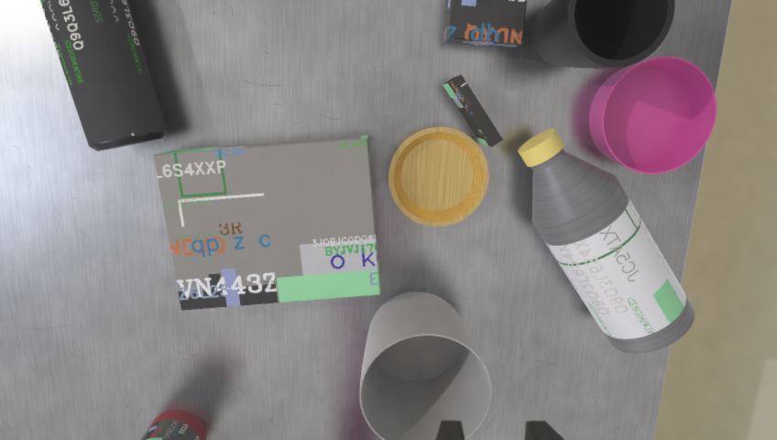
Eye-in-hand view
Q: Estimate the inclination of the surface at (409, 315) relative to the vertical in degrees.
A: 3°
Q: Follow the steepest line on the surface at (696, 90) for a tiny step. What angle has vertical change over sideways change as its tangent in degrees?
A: 84°
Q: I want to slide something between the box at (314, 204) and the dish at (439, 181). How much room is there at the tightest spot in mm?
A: 13mm
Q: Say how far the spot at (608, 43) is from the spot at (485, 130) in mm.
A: 106mm
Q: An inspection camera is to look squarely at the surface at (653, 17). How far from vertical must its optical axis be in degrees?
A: 87°
